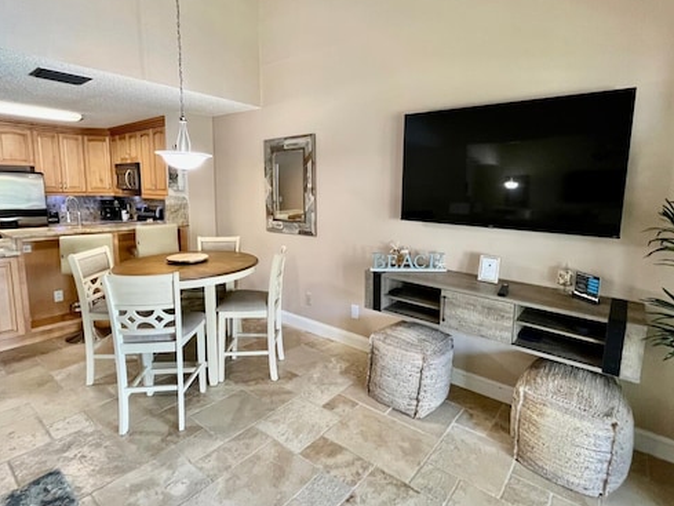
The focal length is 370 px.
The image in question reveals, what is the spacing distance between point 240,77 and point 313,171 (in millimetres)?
1246

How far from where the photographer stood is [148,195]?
203 inches

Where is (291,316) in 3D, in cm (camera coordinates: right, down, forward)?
(-48, 69, 413)

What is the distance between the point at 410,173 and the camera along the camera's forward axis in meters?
2.78

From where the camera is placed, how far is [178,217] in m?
4.74

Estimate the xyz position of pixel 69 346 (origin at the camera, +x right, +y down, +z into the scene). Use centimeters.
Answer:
(-245, 87, 368)

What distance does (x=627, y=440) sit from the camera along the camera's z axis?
1719mm

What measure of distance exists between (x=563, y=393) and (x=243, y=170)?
12.5 ft

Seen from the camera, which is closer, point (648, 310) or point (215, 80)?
point (648, 310)

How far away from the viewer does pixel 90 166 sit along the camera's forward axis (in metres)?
5.91

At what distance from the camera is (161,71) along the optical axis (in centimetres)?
330

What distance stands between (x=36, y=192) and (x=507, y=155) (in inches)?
235

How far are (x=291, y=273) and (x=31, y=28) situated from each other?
271 cm

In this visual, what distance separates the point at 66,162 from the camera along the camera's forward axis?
18.9 ft

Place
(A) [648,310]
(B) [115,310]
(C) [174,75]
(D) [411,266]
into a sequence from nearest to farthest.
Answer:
(A) [648,310], (B) [115,310], (D) [411,266], (C) [174,75]

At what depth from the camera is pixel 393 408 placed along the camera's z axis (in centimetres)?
254

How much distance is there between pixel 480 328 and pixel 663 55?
1759 mm

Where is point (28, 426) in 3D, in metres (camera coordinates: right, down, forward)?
(-1.89, 1.07, 2.48)

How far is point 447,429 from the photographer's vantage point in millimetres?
2319

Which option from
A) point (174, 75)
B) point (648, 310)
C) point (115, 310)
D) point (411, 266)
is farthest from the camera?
point (174, 75)

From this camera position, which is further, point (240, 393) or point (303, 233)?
point (303, 233)

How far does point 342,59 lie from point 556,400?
9.87 feet

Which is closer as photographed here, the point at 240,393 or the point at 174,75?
the point at 240,393
